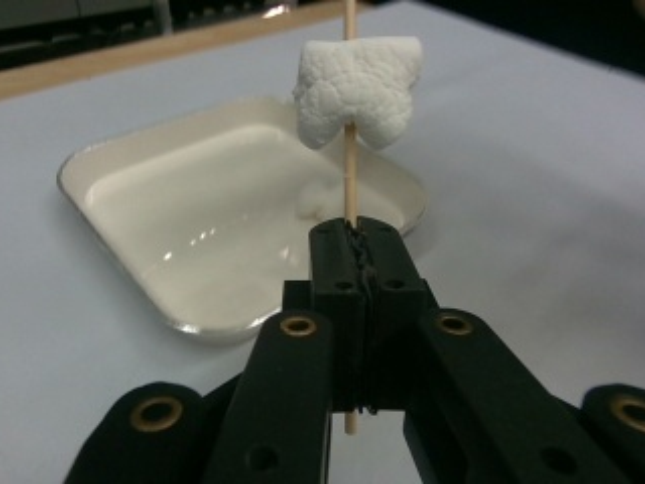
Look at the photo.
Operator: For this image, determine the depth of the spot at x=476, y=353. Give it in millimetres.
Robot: Estimated at 66 millimetres.
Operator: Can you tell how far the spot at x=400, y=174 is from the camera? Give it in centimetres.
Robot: Close to 24.3 centimetres.
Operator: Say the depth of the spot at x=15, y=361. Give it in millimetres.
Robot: Its depth is about 163 millimetres.
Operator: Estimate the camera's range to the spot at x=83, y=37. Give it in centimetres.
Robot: Its depth is about 180.4 centimetres.
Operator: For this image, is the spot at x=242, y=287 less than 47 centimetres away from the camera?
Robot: Yes.
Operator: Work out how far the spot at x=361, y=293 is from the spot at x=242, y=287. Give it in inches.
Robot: Best guess: 5.0 inches.
